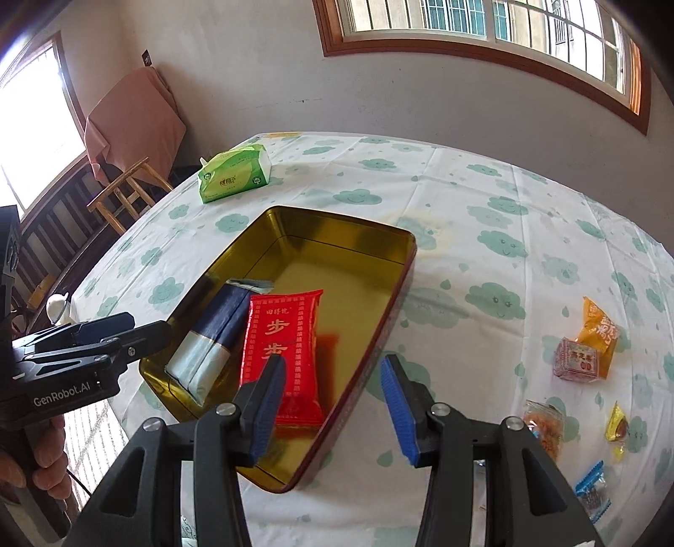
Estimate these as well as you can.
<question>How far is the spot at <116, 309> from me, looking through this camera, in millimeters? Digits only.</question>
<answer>307</answer>
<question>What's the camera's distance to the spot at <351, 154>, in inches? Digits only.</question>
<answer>18.2</answer>
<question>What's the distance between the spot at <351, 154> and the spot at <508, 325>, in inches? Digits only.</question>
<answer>16.5</answer>
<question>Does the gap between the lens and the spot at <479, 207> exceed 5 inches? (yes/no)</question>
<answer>Yes.</answer>
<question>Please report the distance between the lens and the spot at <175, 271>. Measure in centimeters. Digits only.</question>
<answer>33.0</answer>
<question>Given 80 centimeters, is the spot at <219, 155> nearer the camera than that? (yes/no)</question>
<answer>Yes.</answer>
